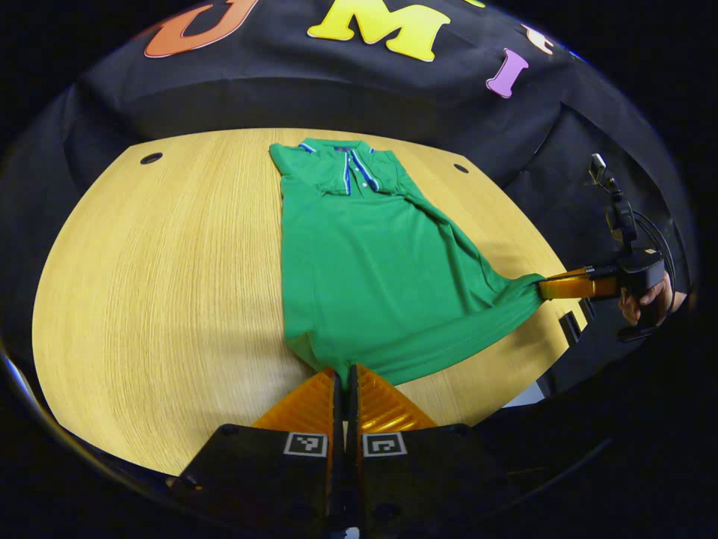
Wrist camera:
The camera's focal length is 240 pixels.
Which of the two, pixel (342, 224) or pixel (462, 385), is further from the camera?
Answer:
pixel (342, 224)
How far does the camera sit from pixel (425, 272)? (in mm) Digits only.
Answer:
295
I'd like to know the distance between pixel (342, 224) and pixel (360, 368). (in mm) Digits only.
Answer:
219
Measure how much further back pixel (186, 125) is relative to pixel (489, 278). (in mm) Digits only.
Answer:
50
